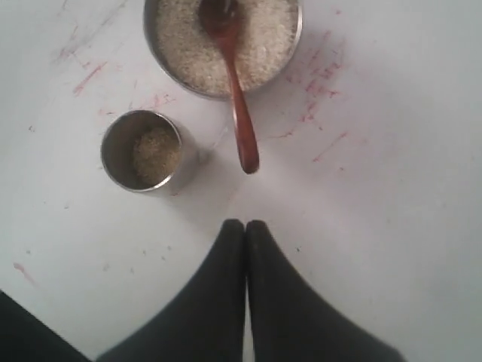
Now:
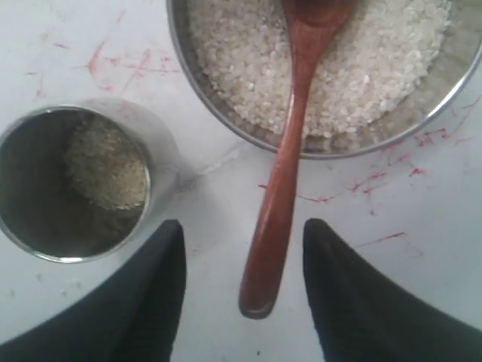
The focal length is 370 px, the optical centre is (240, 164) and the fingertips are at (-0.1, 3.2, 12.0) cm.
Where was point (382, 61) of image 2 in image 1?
[267, 37]
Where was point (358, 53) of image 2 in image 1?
[255, 40]
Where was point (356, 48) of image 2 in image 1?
[253, 38]
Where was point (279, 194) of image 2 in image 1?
[238, 108]
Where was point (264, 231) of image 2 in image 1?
[238, 126]
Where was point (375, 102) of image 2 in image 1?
[274, 59]
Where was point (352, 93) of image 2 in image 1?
[261, 59]
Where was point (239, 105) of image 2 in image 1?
[208, 89]
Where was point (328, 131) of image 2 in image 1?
[260, 83]
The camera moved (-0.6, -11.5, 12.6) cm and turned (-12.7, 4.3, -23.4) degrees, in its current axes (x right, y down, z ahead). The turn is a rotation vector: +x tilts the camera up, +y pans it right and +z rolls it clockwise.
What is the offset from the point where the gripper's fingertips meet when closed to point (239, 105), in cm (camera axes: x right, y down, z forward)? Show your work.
Same point in image 1: (208, 89)
Lens distortion: small
Without the rotation = (208, 89) rotated by (12.7, -4.3, 23.4) degrees = (230, -14)
Disparity in y = -14 − 105 = -119 px
Pixels from centre = -14 − 164 = -178 px
Depth = (focal length × move down − pixels from centre × move ahead) ÷ disparity = (370 × (-11.5) − (-178) × 12.6) ÷ (-119) = (-4255 − (-2242.8)) ÷ (-119) = -2012.2 ÷ (-119) = 16.9 cm
Right of the camera = (x − centre x) × depth ÷ focal length = (239 − 240) × 16.9 ÷ 370 = 0.0 cm
Down from the camera = (y − centre y) × depth ÷ focal length = (105 − 164) × 16.9 ÷ 370 = -2.7 cm
From the fingertips = (right, down, depth) − fingertips = (0.0, -2.7, 16.9) − (-0.1, 3.2, 12.0) = (0.1, -5.9, 4.9) cm
If I closed now, would that point be between the fingertips? no
